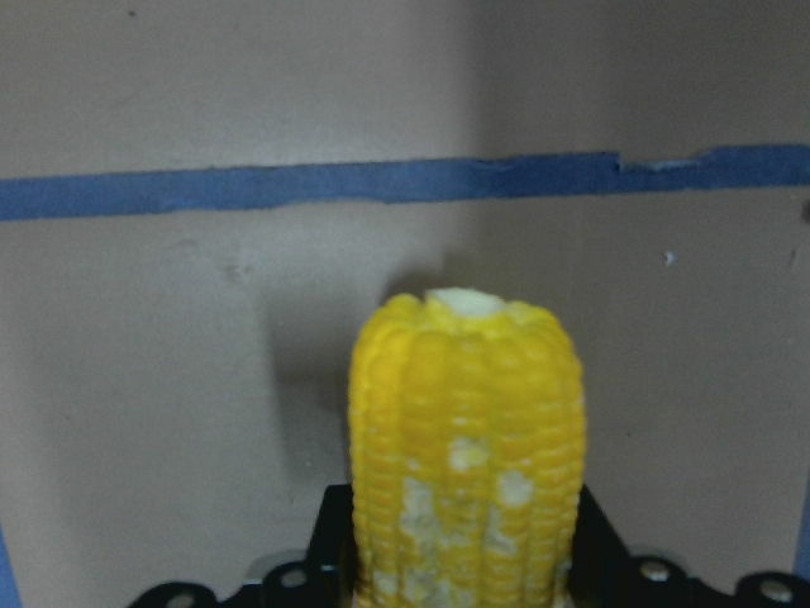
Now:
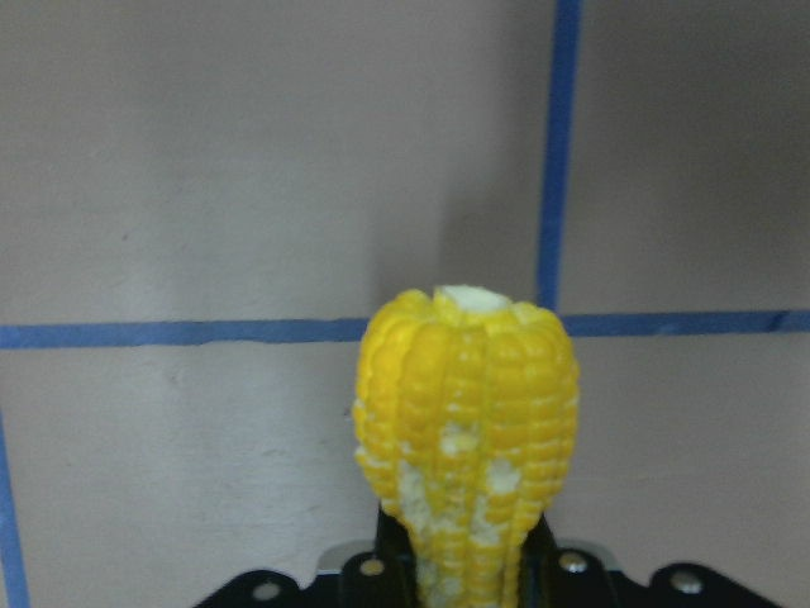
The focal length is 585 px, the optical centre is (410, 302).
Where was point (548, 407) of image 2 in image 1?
moved
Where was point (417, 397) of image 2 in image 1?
moved
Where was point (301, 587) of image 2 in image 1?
on the gripper
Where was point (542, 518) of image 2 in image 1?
moved
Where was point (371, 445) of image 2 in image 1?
moved
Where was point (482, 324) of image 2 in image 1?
moved
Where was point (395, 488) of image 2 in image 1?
moved
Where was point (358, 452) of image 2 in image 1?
moved
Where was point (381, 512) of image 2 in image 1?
moved
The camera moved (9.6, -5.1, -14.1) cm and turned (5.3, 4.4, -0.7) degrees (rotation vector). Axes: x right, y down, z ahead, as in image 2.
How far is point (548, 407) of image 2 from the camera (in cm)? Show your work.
Match in image 1: it moved, so can't triangulate
Depth by eye ≈ 13.4 cm
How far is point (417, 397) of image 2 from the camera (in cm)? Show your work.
Match in image 1: it moved, so can't triangulate
Depth by eye ≈ 13.2 cm
